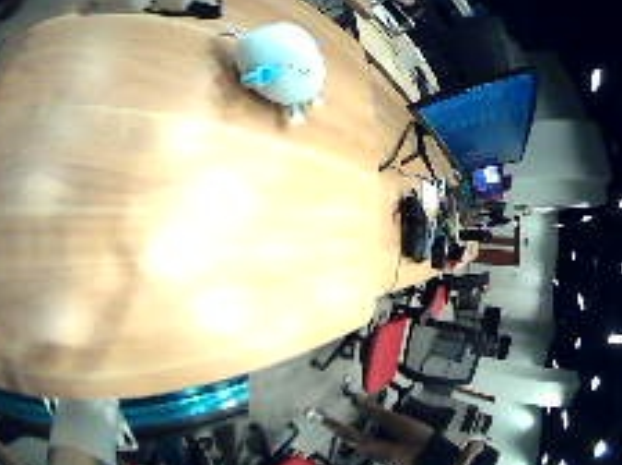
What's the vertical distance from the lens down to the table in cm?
around 23.3 centimetres

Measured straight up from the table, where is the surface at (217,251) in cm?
around 0.0 centimetres

